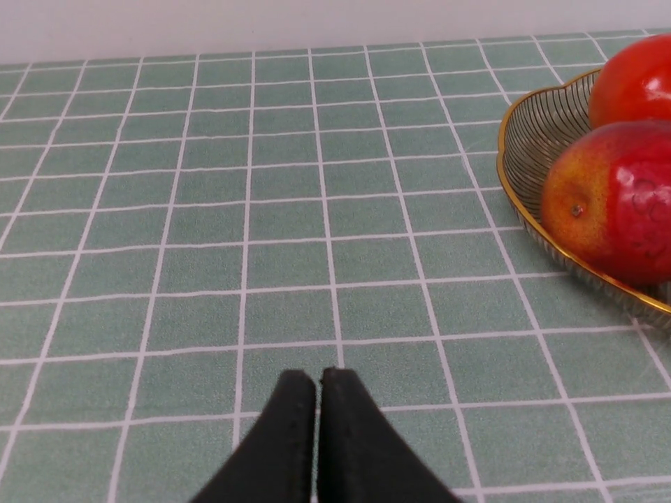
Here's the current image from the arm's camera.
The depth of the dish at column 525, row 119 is forty centimetres.
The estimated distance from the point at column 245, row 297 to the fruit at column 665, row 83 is twenty-five centimetres.
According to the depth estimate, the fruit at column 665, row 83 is thirty-five centimetres from the camera.
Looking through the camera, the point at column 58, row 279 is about thirty-four centimetres away.
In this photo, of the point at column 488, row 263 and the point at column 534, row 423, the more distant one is the point at column 488, row 263.
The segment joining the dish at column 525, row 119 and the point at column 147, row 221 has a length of twenty-four centimetres.
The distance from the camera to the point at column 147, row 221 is thirty-eight centimetres.
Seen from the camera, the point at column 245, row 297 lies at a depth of thirty-three centimetres.
